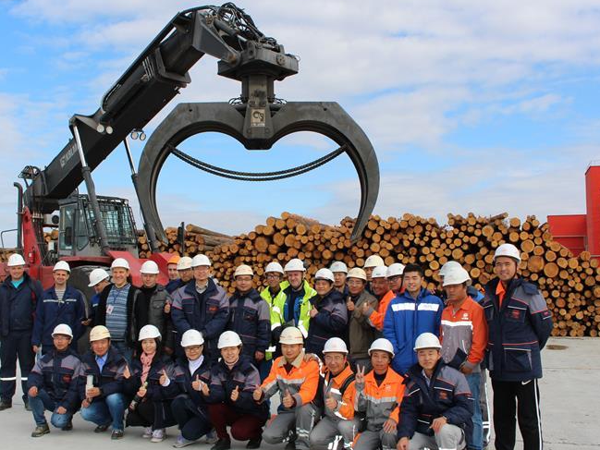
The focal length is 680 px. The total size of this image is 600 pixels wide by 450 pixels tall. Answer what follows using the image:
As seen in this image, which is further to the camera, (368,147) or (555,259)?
(555,259)

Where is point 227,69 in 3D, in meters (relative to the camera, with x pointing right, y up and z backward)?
(-1.01, 2.18, -9.51)

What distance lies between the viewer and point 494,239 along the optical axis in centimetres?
1261

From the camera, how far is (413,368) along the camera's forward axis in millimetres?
4807

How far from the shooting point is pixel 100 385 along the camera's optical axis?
19.2ft

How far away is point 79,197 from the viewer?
10.9 metres

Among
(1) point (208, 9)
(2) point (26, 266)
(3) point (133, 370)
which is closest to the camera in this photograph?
(3) point (133, 370)

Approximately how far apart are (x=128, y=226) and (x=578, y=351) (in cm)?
759

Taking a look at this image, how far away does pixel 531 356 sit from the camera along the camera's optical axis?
4.64 m

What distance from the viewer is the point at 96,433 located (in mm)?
5842

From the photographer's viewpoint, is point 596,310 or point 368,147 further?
point 596,310

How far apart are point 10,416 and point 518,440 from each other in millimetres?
4754

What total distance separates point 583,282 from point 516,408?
893cm

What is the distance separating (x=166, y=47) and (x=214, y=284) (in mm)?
5318

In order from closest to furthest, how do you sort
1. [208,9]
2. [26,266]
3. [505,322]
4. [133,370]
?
1. [505,322]
2. [133,370]
3. [208,9]
4. [26,266]

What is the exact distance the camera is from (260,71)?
30.9 feet

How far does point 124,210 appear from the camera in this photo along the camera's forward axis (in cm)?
1129

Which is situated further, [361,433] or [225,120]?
[225,120]

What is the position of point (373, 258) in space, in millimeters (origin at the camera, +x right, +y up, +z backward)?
(708, -324, -6629)

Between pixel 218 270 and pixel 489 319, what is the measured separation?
9504 mm

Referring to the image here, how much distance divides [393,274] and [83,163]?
21.9 ft

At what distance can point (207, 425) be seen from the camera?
5.46 metres

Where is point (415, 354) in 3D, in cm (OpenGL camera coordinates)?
(89, -100, -527)
